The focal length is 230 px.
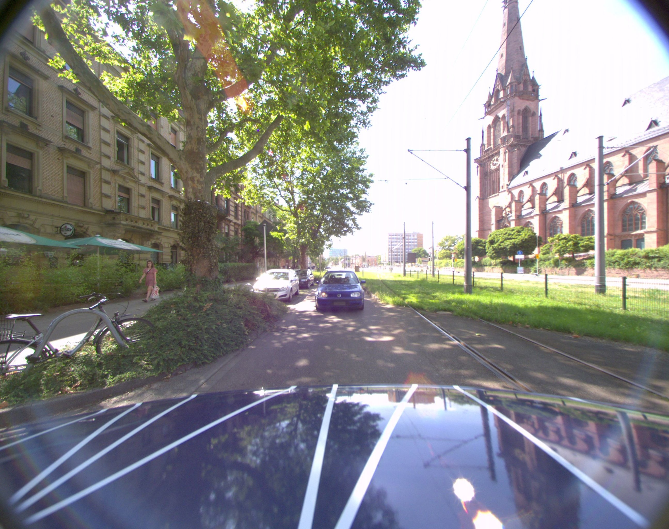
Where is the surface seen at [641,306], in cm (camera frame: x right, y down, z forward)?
(1152, 148, 887)

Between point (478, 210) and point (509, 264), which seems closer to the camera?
point (509, 264)

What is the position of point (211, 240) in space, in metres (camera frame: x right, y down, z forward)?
(-3.18, -0.69, 6.02)

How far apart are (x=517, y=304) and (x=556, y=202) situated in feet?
184

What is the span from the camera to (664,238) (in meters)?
32.0

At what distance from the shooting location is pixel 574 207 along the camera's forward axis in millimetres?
41837

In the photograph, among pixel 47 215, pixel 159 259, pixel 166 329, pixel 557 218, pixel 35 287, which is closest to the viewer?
pixel 166 329

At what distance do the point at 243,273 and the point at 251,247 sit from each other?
35.8 ft

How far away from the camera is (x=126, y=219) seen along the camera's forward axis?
15932mm

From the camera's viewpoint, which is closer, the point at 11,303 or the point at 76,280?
the point at 11,303

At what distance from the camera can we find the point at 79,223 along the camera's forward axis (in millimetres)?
13994

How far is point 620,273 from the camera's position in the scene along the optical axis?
82.5 ft

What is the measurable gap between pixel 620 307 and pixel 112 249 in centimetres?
2147

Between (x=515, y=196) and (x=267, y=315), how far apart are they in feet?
231

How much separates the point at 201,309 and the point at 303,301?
7.08 meters

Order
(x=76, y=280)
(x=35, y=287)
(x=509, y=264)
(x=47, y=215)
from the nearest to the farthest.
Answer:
(x=35, y=287) < (x=76, y=280) < (x=47, y=215) < (x=509, y=264)

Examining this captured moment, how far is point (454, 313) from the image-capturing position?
761 cm

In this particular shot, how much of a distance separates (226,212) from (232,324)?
1273 inches

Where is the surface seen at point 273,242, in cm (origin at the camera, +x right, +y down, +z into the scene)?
(-739, -293, 2803)

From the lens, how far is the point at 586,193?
1700 inches

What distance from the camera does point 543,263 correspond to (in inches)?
1356

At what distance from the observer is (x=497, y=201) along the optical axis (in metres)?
63.6

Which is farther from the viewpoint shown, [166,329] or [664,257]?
[664,257]
